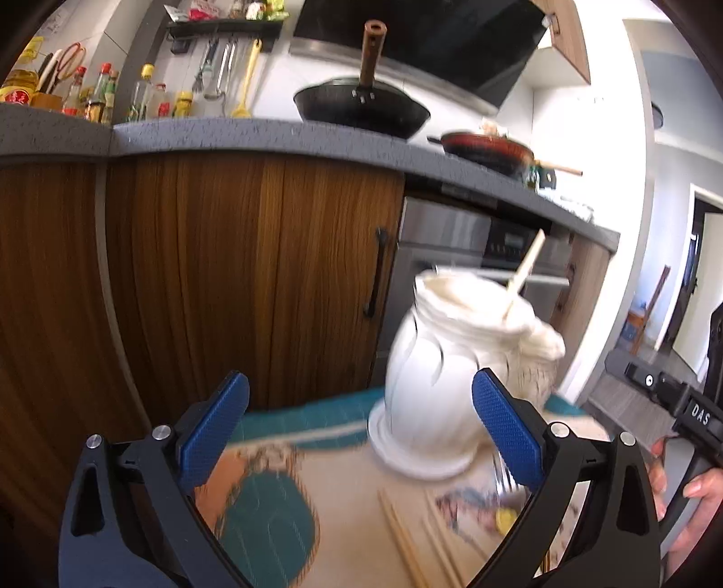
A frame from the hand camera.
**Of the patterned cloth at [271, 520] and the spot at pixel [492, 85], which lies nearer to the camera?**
Out of the patterned cloth at [271, 520] and the spot at pixel [492, 85], closest to the camera is the patterned cloth at [271, 520].

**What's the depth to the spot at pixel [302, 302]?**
The photo places the spot at pixel [302, 302] at a depth of 0.433 m.

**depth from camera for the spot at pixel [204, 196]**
The distance from the camera to the spot at pixel [204, 196] is 0.321 m.

